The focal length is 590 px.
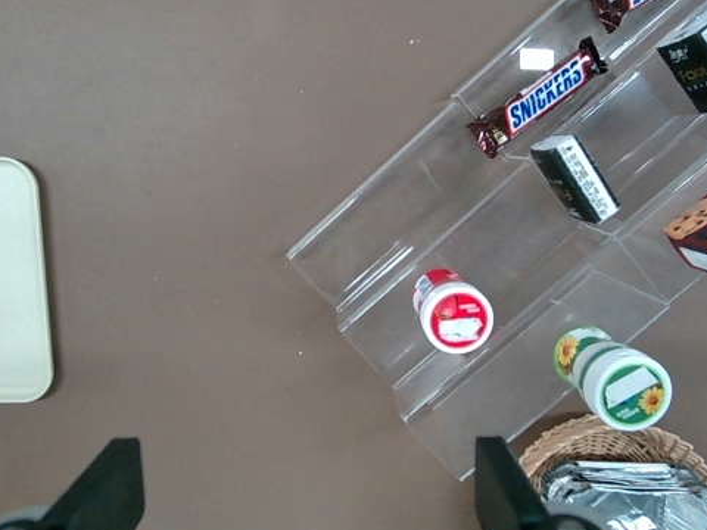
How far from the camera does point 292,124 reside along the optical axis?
57.5cm

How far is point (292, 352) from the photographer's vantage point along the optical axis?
618 millimetres

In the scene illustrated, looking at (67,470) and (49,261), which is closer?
(49,261)

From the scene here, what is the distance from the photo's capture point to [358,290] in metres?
0.599

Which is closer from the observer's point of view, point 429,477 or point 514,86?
point 514,86

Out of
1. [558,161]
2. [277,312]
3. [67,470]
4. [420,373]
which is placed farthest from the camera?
[67,470]

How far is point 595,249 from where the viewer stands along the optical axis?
556 mm

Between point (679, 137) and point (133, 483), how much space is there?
1.960ft

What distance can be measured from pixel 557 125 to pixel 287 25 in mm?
278

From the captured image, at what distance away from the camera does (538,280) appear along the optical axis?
0.600 metres

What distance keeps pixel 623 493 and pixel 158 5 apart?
0.650 m

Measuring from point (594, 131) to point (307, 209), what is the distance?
29.4cm

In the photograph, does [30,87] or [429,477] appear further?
[429,477]

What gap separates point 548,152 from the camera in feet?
1.425

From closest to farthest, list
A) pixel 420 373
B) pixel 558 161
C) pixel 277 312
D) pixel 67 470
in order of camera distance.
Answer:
pixel 558 161 < pixel 420 373 < pixel 277 312 < pixel 67 470

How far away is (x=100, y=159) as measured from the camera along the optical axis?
58.2 cm

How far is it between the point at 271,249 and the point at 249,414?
0.181 meters

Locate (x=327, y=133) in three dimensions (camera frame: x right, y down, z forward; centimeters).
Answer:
(-2.6, -13.1, 57.7)

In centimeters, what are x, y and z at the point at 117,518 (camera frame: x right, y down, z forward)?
(-5.0, 5.4, 12.7)

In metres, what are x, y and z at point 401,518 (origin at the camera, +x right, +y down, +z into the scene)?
(0.052, 0.278, 0.654)

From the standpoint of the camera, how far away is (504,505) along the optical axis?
0.379 ft

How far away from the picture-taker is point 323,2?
21.77 inches

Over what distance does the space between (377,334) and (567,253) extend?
210 millimetres
